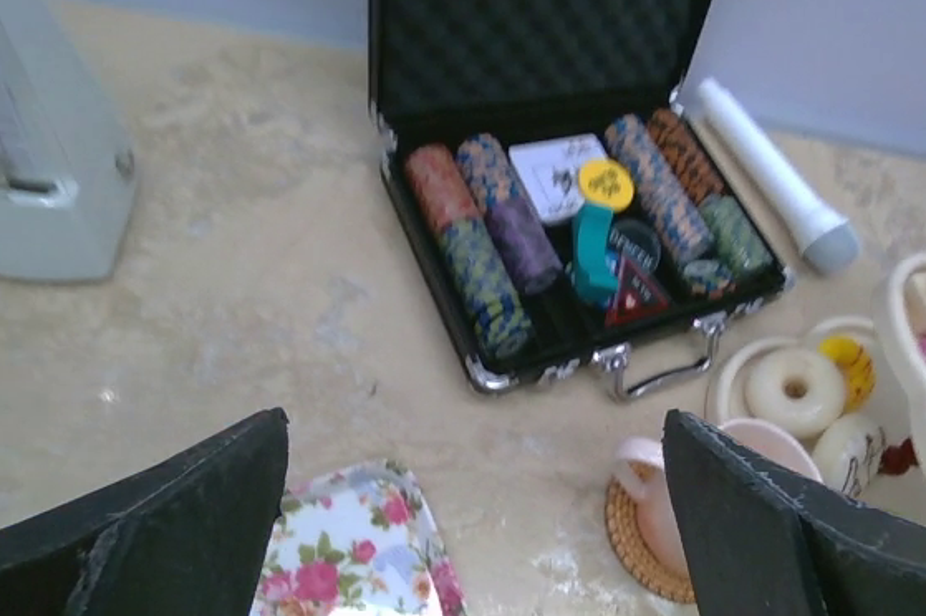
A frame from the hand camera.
Measured from the fingertips, the woven coaster at pixel (640, 562) is 13 in away.
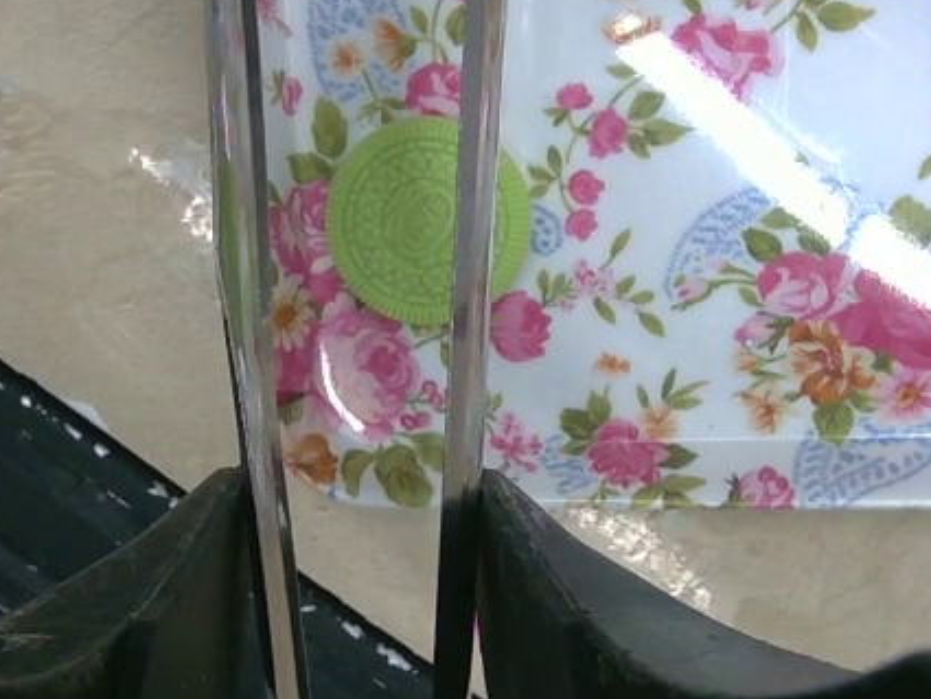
Measured from the fingertips, the floral tray at pixel (778, 97) is 4 in away.
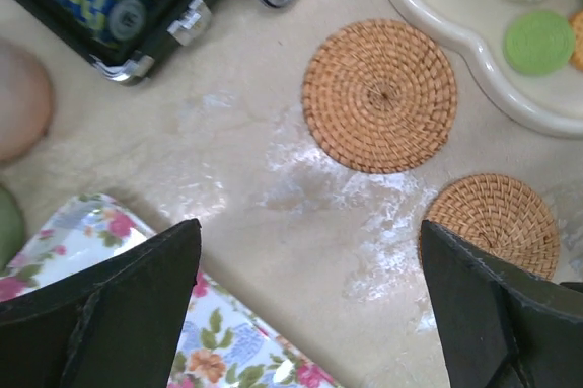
Measured from the fingertips, the floral tray at pixel (233, 359) is 7 in away.
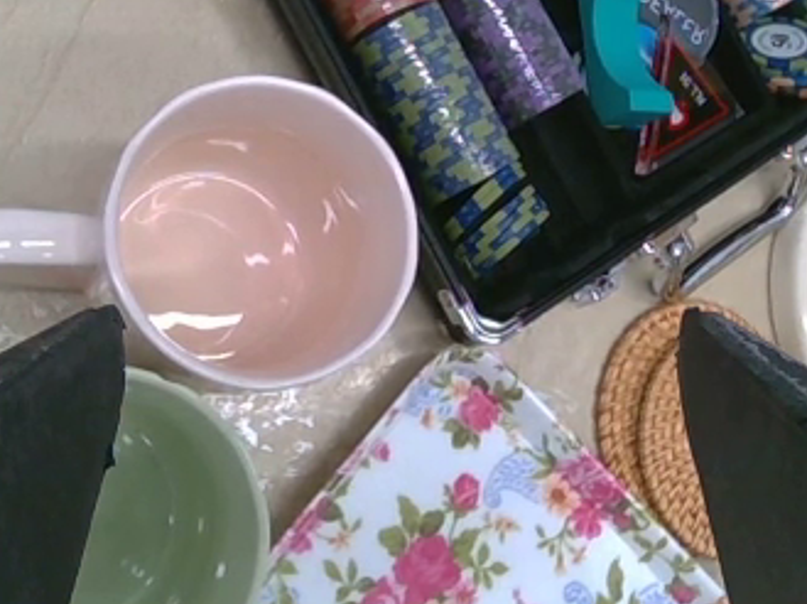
Measured from the fingertips, the pink cup at pixel (251, 244) is 8 in away.
